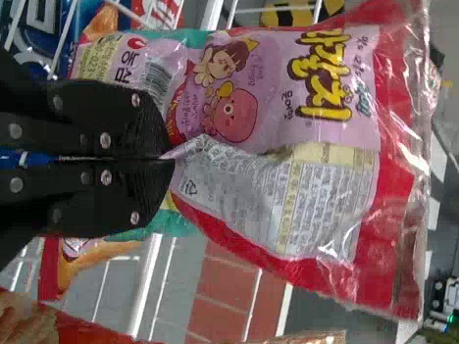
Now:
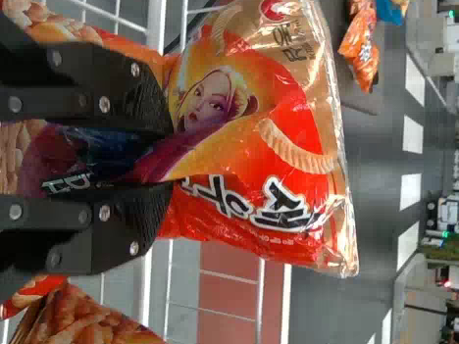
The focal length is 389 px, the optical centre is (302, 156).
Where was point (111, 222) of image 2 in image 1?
on the gripper
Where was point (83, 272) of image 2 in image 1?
on the gripper
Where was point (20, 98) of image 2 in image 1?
on the gripper
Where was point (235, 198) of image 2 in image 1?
moved
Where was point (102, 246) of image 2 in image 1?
on the gripper
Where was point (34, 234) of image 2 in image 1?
on the gripper
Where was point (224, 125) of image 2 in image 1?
moved
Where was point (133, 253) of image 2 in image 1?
on the gripper
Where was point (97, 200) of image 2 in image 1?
on the gripper
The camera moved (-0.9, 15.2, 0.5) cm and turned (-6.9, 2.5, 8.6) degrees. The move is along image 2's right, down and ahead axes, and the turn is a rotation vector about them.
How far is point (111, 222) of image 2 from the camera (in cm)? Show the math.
In image 1: it moves with the camera, so can't triangulate
Depth ≈ 13.1 cm
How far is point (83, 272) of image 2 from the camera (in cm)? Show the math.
In image 1: it moves with the camera, so can't triangulate
Depth ≈ 12.0 cm
